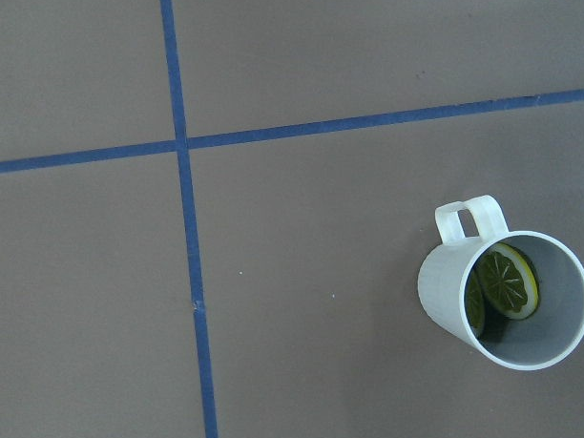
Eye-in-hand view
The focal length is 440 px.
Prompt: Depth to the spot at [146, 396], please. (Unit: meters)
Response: around 0.356 m

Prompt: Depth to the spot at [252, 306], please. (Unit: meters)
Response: around 0.362 m

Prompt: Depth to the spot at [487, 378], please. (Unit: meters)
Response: around 0.362 m

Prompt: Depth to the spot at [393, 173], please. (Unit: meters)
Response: around 0.371 m

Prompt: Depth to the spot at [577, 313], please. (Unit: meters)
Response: around 0.283 m

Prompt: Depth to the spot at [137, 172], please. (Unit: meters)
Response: around 0.367 m

